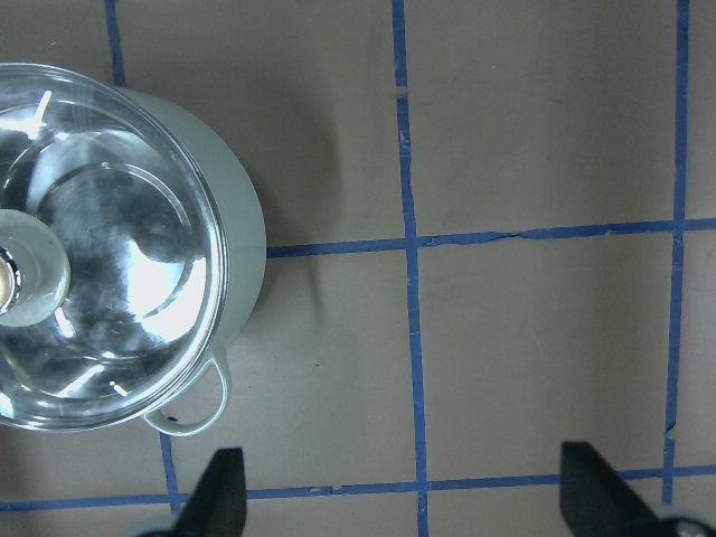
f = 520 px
If the end effector should aim straight at the pot at (132, 235), what in-plane move is needed in cm? Count left and down as positive.
(20.1, -6.1)
Robot, how far forward along the approach axis is the pot at (132, 235) from your fingertips in cm?
27.4
